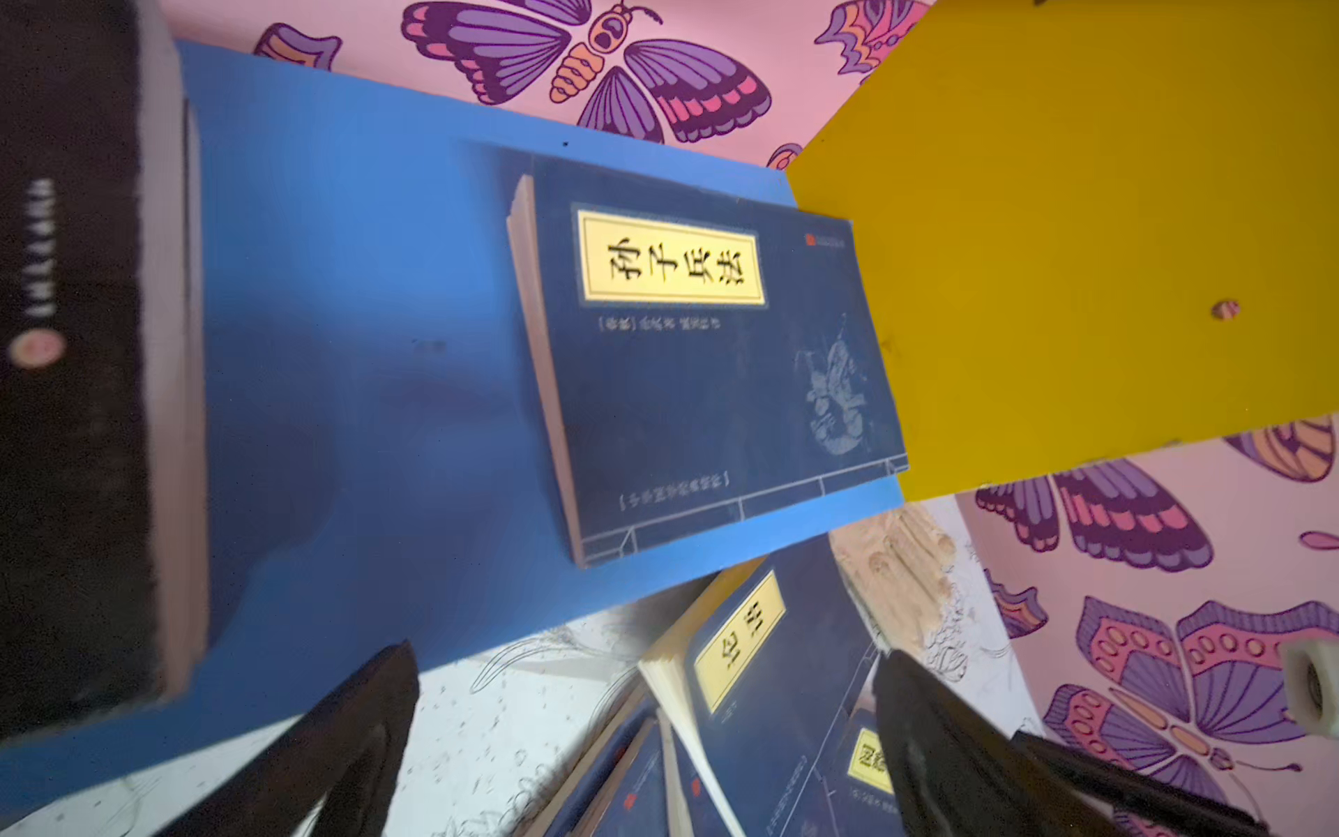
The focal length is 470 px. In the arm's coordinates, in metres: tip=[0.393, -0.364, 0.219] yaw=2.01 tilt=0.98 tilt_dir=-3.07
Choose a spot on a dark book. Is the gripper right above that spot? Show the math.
Dark book: pixel (104, 556)
Where the gripper would land: (544, 665)
Offset right in the picture ≈ -0.092 m
Offset up in the picture ≈ 0.021 m
Picture right, in the arm's axes = (cos(yaw), sin(yaw)) = (cos(2.01), sin(2.01)) = (-0.425, 0.905)
Picture up, in the arm's axes = (-sin(yaw), cos(yaw)) = (-0.905, -0.425)
Move = offset right · picture right + offset up · picture up = -0.092 · (-0.425, 0.905) + 0.021 · (-0.905, -0.425) = (0.020, -0.092) m
Goal = tip + move = (0.393, -0.364) + (0.020, -0.092) = (0.413, -0.456) m
Length of the move = √(0.020² + (-0.092)²) = 0.094 m
Lined up (within 0.02 m)? 0.094 ≥ 0.02, so no
